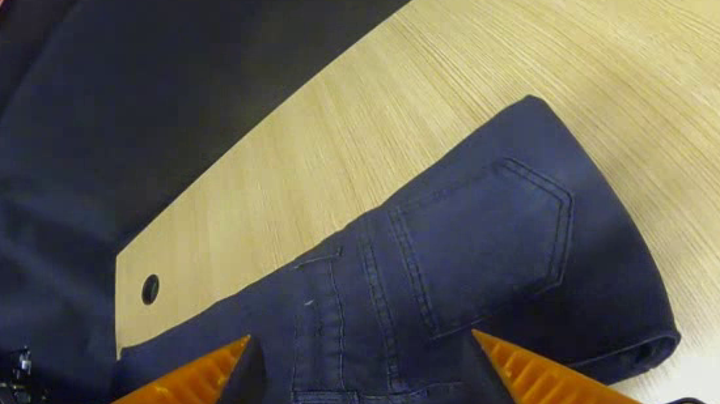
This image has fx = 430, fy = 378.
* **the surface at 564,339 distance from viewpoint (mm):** 221
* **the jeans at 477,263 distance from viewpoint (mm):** 280
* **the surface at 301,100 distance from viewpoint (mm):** 536
